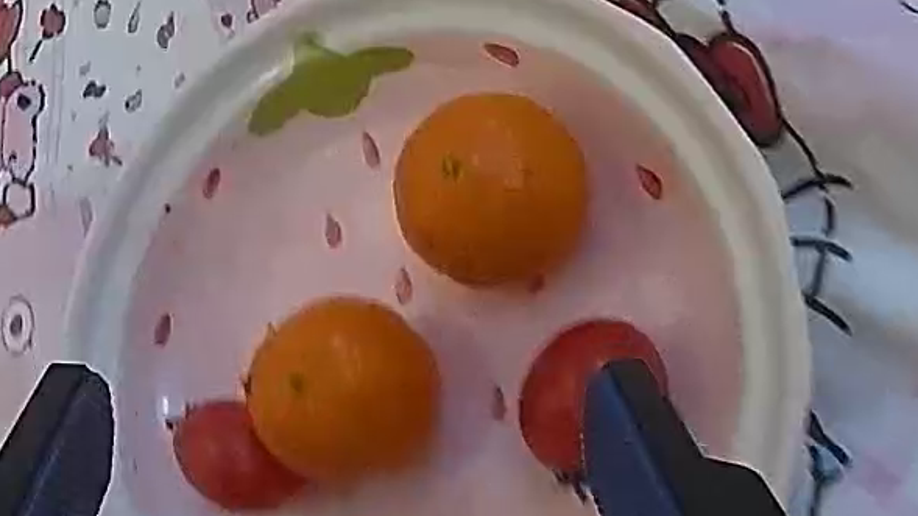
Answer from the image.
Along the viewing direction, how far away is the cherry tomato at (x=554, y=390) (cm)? 19 centimeters
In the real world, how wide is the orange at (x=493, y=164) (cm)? 4 centimeters
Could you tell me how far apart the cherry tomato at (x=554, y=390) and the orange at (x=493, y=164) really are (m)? 0.05 meters
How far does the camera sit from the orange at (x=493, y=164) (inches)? 8 inches
